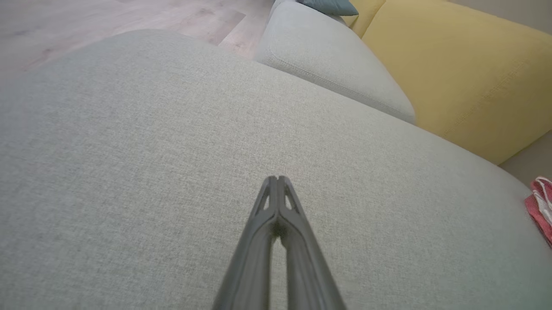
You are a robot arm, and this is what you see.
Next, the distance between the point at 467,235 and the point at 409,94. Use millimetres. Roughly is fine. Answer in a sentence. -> They're about 720 millimetres apart.
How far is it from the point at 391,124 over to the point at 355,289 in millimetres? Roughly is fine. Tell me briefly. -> roughly 345 millimetres
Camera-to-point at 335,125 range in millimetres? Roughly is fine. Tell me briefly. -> Roughly 320 millimetres.
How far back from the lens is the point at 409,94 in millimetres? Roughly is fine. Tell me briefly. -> Roughly 810 millimetres.
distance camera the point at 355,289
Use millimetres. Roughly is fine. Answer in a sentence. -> It's about 174 millimetres away.
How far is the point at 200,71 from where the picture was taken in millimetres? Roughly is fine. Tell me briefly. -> 303 millimetres, roughly.
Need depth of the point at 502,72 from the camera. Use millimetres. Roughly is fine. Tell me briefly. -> Maybe 526 millimetres.
